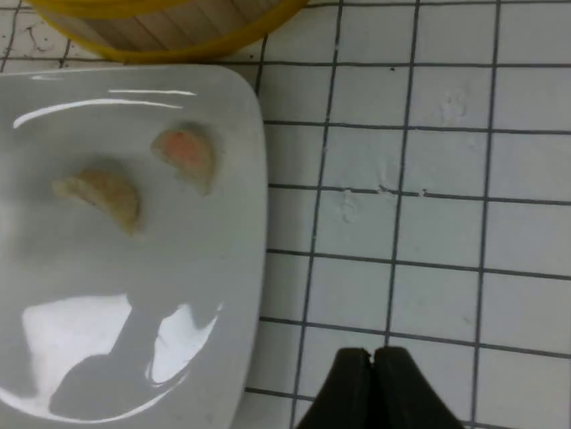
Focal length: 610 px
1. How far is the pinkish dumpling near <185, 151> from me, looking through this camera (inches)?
14.0in.
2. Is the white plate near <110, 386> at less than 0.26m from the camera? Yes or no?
No.
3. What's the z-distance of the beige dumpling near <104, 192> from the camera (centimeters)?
36.4cm.
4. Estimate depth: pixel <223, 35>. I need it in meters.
0.370m.
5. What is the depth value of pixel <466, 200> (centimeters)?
32.0cm.
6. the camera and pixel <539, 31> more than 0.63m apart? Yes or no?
No.
